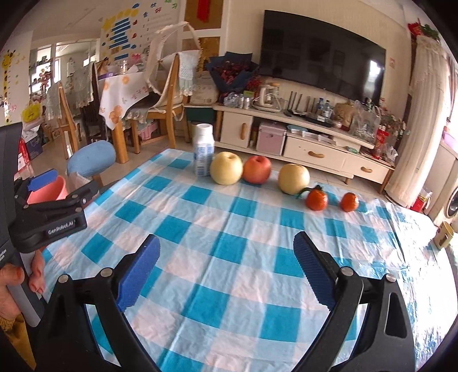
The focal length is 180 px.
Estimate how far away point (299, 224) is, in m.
0.347
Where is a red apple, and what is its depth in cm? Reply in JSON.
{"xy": [257, 168], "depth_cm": 42.5}
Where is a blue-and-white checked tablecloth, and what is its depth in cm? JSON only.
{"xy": [229, 229], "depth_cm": 32.6}
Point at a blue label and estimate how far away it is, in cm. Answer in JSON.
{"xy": [203, 150], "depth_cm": 41.9}
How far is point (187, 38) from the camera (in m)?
1.256
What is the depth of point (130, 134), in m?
1.562
